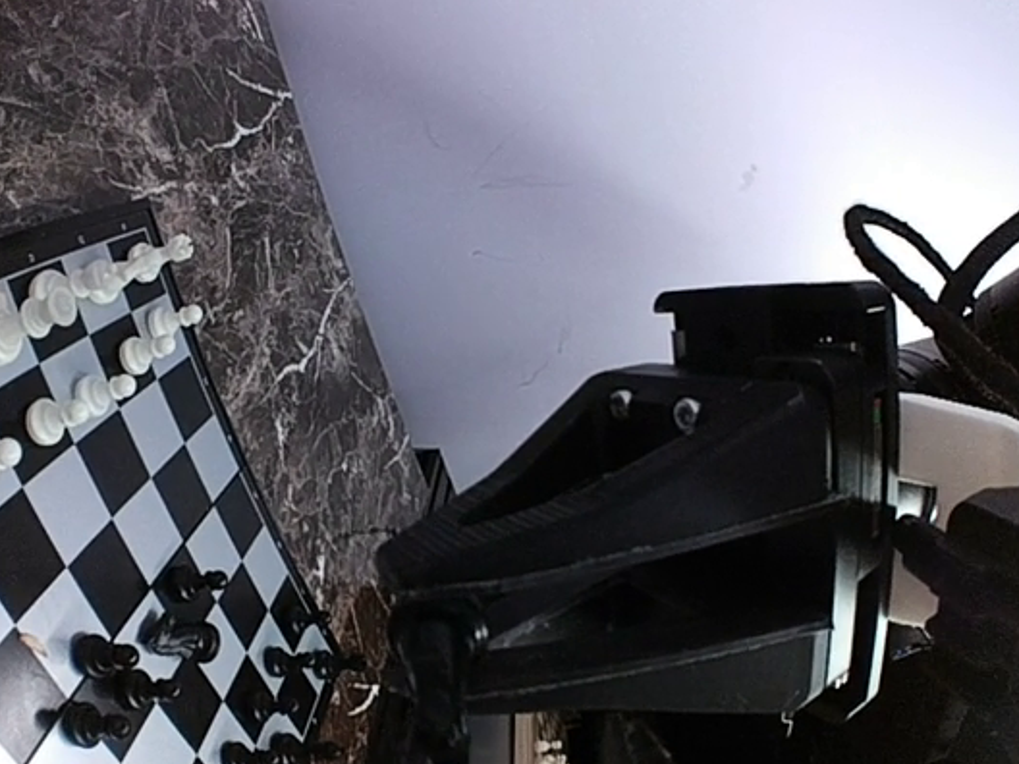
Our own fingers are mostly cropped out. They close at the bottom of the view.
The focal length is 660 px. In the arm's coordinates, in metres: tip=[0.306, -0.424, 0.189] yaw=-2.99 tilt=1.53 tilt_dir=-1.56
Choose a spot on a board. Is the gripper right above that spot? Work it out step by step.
Board: pixel (31, 562)
Where the gripper would land: (518, 753)
Gap right in the picture ≈ -0.005 m
Gap up in the picture ≈ 0.068 m
Picture right, in the arm's axes = (cos(yaw), sin(yaw)) = (cos(-2.99), sin(-2.99)) = (-0.989, -0.151)
Picture up, in the arm's axes = (-sin(yaw), cos(yaw)) = (0.151, -0.989)
Move = gap right * picture right + gap up * picture up = -0.005 * (-0.989, -0.151) + 0.068 * (0.151, -0.989) = (0.015, -0.066) m
Goal = tip + move = (0.306, -0.424) + (0.015, -0.066) = (0.321, -0.490) m
Distance to move = sqrt(0.015^2 + (-0.066)^2) = 0.068 m
Lined up (within 0.02 m)? 0.068 >= 0.02, so no
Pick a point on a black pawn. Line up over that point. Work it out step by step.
Black pawn: pixel (101, 658)
Where the gripper would land: (518, 753)
Gap right in the picture ≈ 0.032 m (measured parallel to the ground, though from here the point appears left of the landing spot)
Gap up in the picture ≈ 0.058 m
Picture right, in the arm's axes = (cos(yaw), sin(yaw)) = (cos(-2.99), sin(-2.99)) = (-0.989, -0.151)
Picture up, in the arm's axes = (-sin(yaw), cos(yaw)) = (0.151, -0.989)
Move = gap right * picture right + gap up * picture up = 0.032 * (-0.989, -0.151) + 0.058 * (0.151, -0.989) = (-0.023, -0.062) m
Goal = tip + move = (0.306, -0.424) + (-0.023, -0.062) = (0.283, -0.486) m
Distance to move = sqrt((-0.023)^2 + (-0.062)^2) = 0.066 m
Lined up before moving (within 0.02 m)? 0.066 >= 0.02, so no
